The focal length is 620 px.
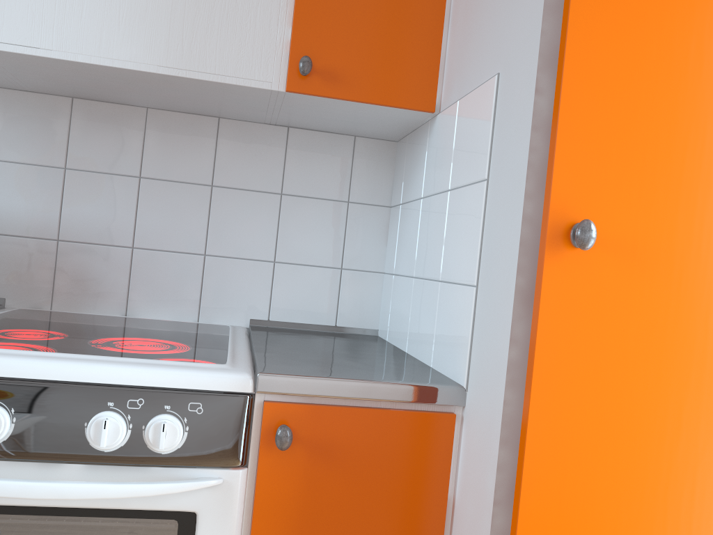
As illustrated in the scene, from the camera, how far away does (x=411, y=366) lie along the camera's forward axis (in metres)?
1.24

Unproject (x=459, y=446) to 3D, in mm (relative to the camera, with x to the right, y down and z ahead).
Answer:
(213, 327, 1084)

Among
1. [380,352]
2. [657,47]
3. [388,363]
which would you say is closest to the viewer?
[657,47]

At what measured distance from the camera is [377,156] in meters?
1.73

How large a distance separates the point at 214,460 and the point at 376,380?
30 cm

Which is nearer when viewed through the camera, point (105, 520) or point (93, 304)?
point (105, 520)

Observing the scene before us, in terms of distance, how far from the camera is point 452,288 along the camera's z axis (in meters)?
1.18

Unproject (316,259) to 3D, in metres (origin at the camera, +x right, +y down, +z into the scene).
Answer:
(-0.06, 0.00, 1.70)

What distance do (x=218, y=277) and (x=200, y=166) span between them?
0.30 metres

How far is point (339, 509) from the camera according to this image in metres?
1.04

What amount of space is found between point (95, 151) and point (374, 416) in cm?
105

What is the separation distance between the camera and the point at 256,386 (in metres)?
1.02

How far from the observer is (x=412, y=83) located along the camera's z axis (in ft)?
4.50

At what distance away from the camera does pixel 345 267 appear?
172 cm

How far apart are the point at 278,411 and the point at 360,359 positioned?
11.1 inches

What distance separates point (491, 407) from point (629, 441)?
0.68ft

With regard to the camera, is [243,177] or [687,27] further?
[243,177]

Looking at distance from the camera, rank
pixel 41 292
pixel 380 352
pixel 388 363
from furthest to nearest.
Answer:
pixel 41 292 > pixel 380 352 > pixel 388 363

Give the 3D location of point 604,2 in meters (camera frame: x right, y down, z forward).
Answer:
(0.36, -0.35, 0.83)

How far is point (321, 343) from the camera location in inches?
57.3

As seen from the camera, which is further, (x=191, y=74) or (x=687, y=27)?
(x=191, y=74)

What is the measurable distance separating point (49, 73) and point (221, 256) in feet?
1.96

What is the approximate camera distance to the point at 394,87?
1.36 m
